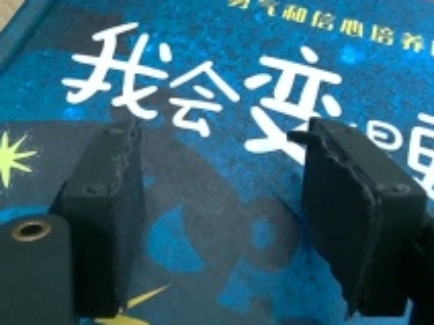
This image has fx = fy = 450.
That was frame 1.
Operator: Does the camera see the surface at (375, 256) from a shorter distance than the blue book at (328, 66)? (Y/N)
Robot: Y
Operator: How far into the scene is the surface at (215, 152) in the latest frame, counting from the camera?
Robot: 11.8cm
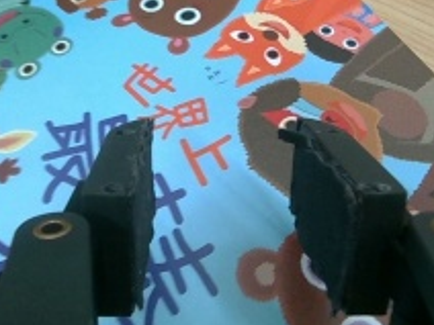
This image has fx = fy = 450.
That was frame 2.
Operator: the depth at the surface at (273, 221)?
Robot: 12.1cm
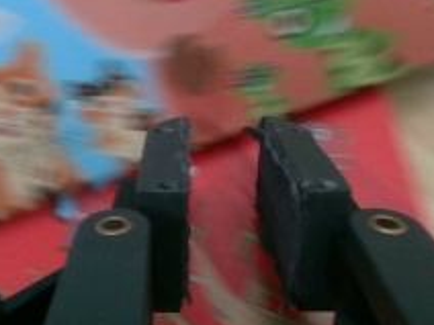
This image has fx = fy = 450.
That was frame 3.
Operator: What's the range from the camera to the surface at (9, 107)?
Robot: 11.0cm
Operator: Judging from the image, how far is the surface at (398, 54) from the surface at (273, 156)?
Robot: 6.4cm
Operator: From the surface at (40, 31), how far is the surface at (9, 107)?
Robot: 2.1cm
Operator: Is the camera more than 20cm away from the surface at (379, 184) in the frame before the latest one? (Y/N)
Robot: N
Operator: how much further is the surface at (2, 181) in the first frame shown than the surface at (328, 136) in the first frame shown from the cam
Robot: 2.3cm
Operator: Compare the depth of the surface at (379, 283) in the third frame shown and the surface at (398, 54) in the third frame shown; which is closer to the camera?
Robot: The surface at (379, 283) in the third frame shown
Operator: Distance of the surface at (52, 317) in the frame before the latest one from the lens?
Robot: 5.2cm
